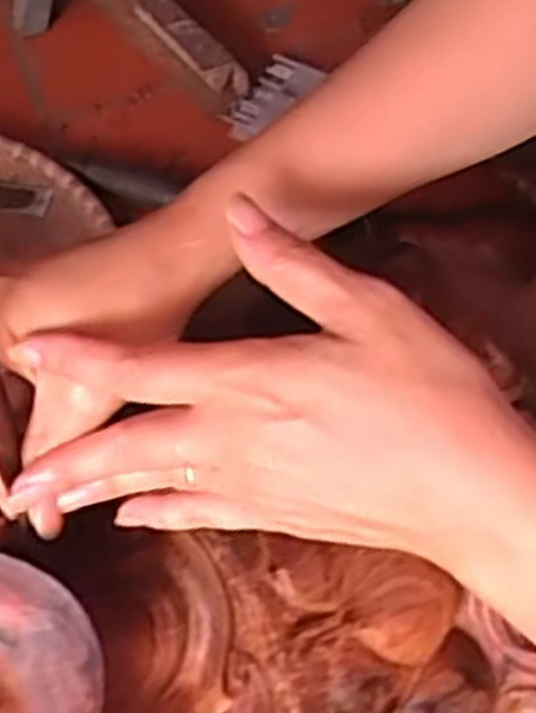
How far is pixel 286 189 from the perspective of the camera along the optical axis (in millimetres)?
366

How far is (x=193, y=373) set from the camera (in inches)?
12.44

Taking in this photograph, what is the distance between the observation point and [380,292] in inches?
12.26

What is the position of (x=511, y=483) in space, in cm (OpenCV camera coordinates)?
(7.0, 3.6, 29.7)

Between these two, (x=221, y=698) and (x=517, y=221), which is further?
(x=517, y=221)

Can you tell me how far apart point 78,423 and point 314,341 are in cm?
9.5

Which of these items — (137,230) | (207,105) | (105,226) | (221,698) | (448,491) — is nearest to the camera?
(448,491)

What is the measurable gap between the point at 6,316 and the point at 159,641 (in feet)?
0.490

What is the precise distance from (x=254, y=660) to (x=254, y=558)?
0.132 feet

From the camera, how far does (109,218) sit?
28.01 inches

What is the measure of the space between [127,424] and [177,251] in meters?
0.063

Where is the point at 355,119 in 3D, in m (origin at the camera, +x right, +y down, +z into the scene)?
(0.033, -0.090, 0.371)

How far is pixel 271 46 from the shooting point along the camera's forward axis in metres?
0.855

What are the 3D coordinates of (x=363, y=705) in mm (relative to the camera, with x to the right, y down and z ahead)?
(35, 129, 392)

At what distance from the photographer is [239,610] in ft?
1.287

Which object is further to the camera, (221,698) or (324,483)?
(221,698)

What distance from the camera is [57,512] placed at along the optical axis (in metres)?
0.368

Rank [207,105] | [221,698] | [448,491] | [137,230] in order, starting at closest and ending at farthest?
1. [448,491]
2. [137,230]
3. [221,698]
4. [207,105]

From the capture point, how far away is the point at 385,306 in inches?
12.19

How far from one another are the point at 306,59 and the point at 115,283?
534 mm

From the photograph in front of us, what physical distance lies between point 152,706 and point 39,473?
113 mm

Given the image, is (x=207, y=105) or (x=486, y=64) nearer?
(x=486, y=64)

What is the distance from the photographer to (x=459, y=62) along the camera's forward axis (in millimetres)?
378
